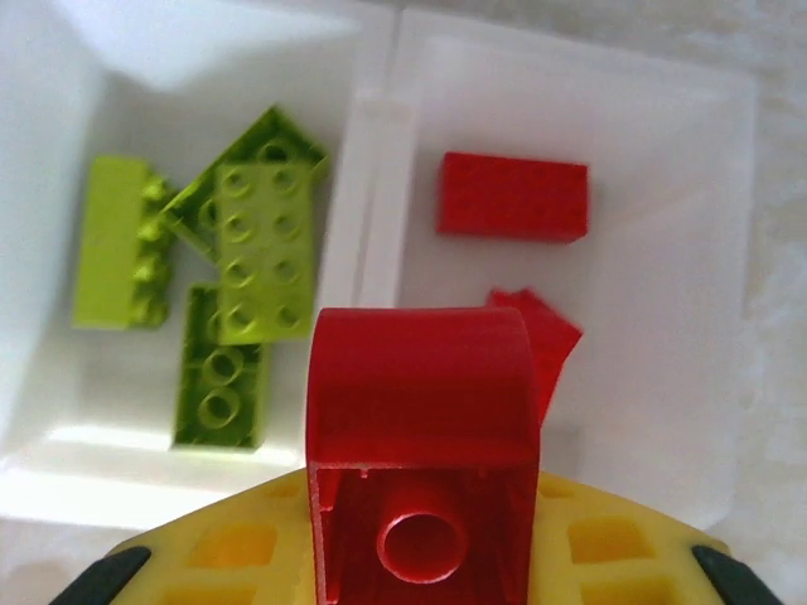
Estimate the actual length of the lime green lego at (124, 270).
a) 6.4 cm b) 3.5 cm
a
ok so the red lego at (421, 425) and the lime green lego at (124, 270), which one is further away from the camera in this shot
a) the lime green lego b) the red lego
a
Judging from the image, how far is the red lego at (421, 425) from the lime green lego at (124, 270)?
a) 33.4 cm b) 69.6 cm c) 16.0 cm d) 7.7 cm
c
